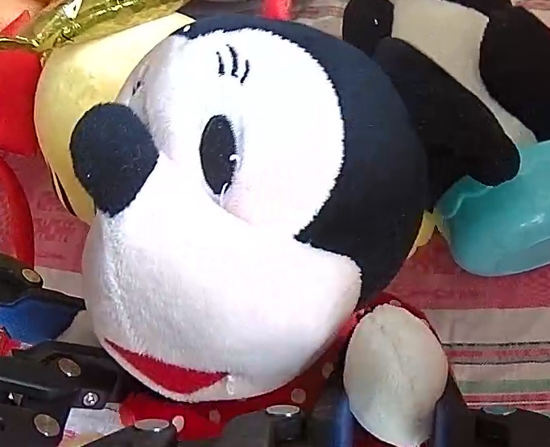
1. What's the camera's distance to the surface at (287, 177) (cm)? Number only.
13.6
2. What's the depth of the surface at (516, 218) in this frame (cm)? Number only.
19.2
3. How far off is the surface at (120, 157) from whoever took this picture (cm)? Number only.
13.2
